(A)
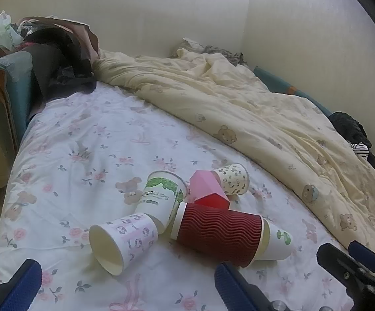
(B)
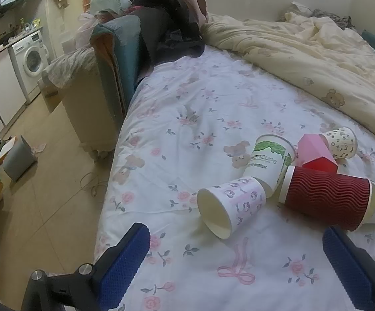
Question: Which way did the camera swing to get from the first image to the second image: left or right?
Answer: left

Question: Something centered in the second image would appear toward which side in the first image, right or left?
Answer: left

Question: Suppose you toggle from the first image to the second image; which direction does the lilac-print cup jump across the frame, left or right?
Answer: right

